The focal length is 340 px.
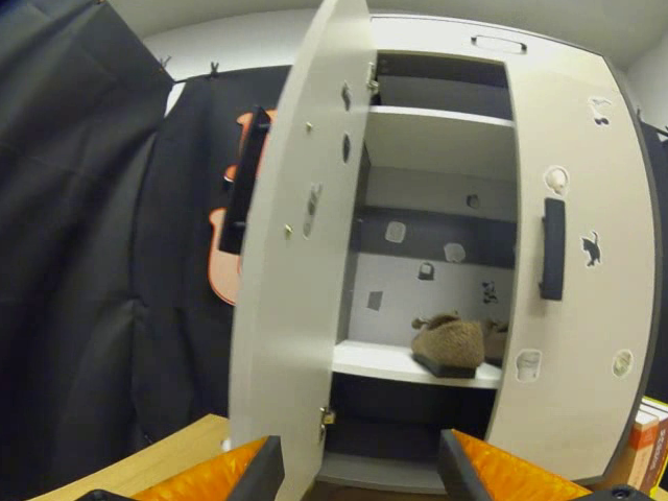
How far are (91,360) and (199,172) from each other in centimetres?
74.4

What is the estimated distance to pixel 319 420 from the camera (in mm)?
394

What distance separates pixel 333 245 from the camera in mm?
382

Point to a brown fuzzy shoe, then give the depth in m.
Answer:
(450, 342), 0.403 m

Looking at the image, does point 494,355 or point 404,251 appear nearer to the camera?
point 494,355

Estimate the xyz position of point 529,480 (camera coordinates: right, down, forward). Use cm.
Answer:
(6.8, 9.0, 7.5)

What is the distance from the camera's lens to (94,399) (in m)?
0.69

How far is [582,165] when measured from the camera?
15.40 inches

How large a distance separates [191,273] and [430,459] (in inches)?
34.72

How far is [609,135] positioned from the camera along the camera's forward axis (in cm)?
38.6

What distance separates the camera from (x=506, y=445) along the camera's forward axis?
35.0 cm

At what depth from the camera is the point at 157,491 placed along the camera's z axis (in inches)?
2.89

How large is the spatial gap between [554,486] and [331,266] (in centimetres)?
33.5

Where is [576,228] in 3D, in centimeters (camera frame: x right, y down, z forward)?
(33.5, -4.7, 37.7)

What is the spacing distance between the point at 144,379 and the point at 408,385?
0.80m

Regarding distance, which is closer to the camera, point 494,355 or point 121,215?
point 494,355

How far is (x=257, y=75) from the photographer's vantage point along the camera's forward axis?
1105 millimetres

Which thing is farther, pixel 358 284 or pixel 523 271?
pixel 358 284

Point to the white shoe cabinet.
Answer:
(485,37)

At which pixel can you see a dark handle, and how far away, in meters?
(552, 248), 0.360 meters
